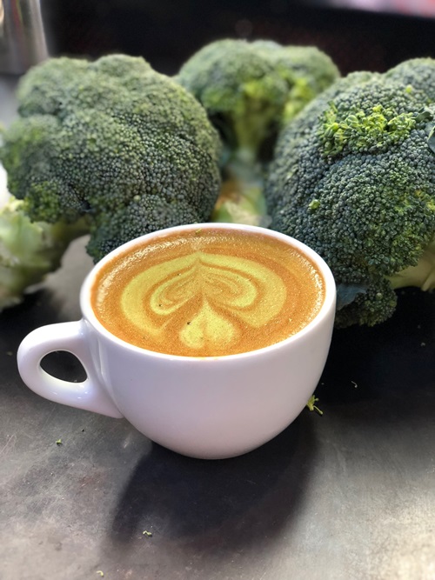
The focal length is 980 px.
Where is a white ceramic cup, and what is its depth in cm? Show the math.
Location: (187, 383)
Endpoints: (20, 372), (317, 377)
Size in pixels = √((317 - 20)² + (377 - 372)²) = 297 px
True size ≈ 10.7 cm
Distance from the camera = focal length × true size / size in pixels = 980 × 10.7 / 297 = 35.3 cm
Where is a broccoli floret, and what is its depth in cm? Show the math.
Location: (252, 109)
Endpoints: (230, 220), (266, 41)
Size in pixels = √((266 - 230)² + (220 - 41)²) = 183 px
True size ≈ 9.9 cm
Distance from the camera = focal length × true size / size in pixels = 980 × 9.9 / 183 = 53.0 cm
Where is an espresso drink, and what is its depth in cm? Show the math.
Location: (208, 292)
Endpoints: (91, 297), (323, 287)
Size in pixels = √((323 - 91)² + (297 - 287)²) = 232 px
True size ≈ 8.9 cm
Distance from the camera = focal length × true size / size in pixels = 980 × 8.9 / 232 = 37.6 cm
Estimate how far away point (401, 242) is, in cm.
40.3
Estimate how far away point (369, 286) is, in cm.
42.0
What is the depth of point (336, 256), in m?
0.422
